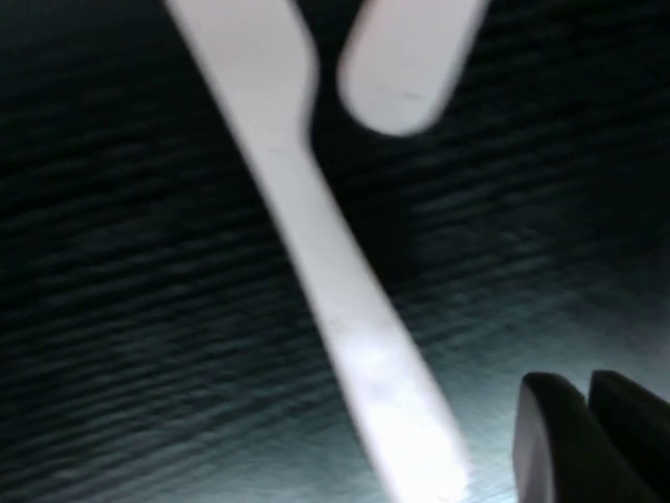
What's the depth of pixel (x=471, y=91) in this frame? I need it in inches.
6.7
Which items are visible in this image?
Pale knife-like utensil, rounded pale object, dark gripper tips
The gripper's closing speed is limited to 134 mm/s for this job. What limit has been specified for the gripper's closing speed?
The gripper's closing speed is limited to 134 mm/s.
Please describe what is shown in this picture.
The picture shows a blurry, pale knife-like utensil and the rounded end of another pale object on a dark, streaked surface, with dark gripper tips at the lower right.
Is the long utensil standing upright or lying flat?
Lying flat
